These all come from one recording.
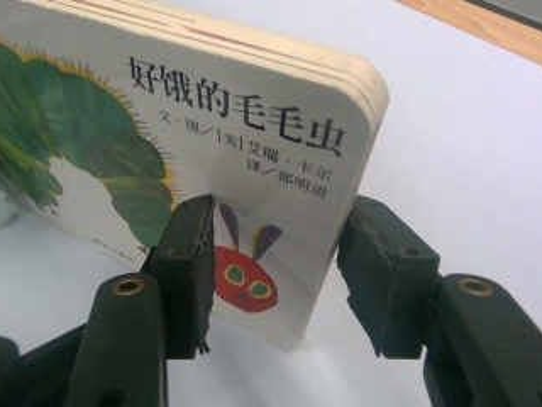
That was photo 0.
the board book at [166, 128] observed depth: 8.2 centimetres
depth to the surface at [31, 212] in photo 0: 19.7 centimetres
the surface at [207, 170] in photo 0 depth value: 8.7 centimetres
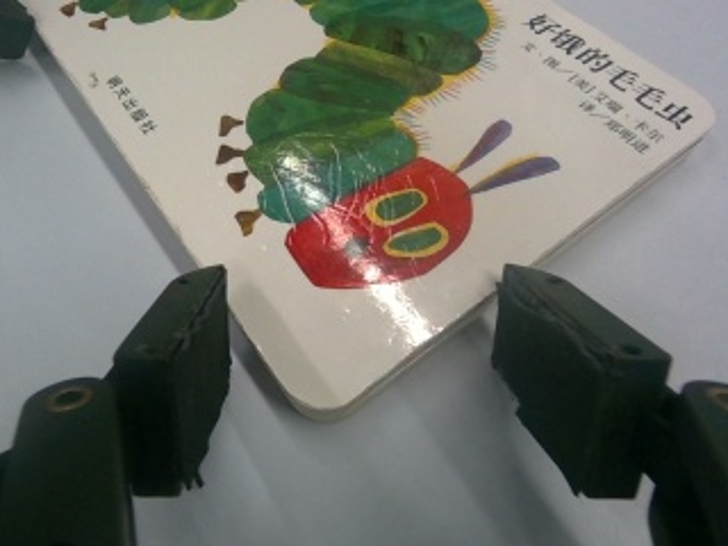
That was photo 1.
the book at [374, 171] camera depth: 10.9 centimetres
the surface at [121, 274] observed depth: 11.8 centimetres
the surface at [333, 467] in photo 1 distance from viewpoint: 9.8 centimetres
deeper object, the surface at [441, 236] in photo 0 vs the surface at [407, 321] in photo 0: The surface at [441, 236] in photo 0
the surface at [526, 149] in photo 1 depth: 11.3 centimetres
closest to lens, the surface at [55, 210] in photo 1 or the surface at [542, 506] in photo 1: The surface at [542, 506] in photo 1
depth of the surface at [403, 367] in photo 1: 9.6 centimetres
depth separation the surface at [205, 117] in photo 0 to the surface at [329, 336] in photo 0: 8.8 centimetres
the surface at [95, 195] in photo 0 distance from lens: 13.9 centimetres
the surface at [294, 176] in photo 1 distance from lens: 10.9 centimetres
